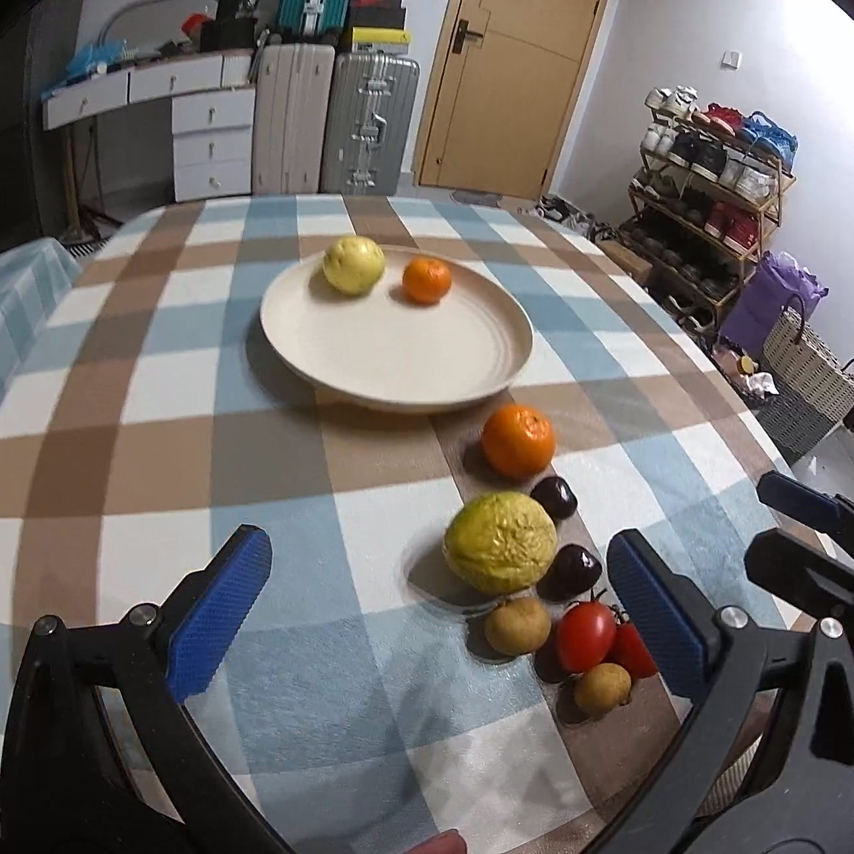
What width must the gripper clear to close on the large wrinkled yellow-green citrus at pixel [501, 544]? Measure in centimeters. It measures about 5.0 centimeters.
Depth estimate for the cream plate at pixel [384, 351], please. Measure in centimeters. It's 30.9 centimeters away.
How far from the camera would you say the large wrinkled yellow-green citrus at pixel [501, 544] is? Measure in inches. Its depth is about 6.7 inches.
